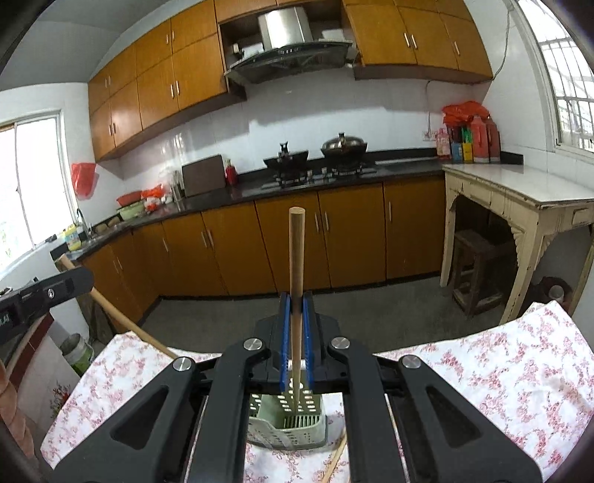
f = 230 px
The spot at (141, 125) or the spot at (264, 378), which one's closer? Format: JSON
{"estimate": "spot at (264, 378)"}
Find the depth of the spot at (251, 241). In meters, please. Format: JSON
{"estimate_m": 1.47}
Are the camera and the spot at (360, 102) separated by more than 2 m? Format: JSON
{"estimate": false}
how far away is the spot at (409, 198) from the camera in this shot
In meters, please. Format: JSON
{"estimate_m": 1.23}
